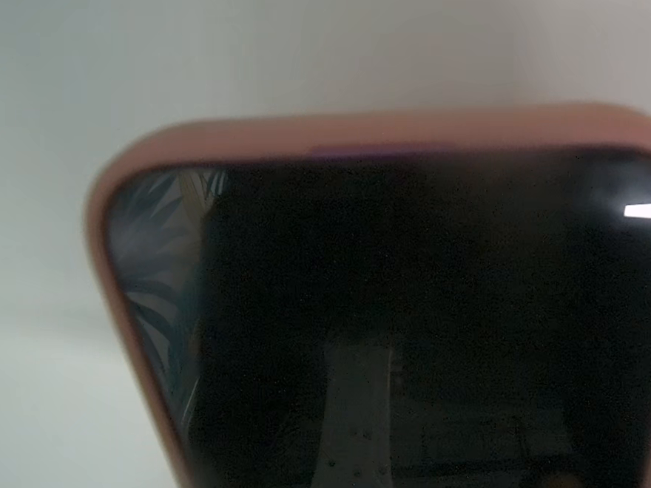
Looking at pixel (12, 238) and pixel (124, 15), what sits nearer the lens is pixel (124, 15).
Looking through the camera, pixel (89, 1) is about 9.6 centimeters away.
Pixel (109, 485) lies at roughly 15.4 centimeters from the camera.
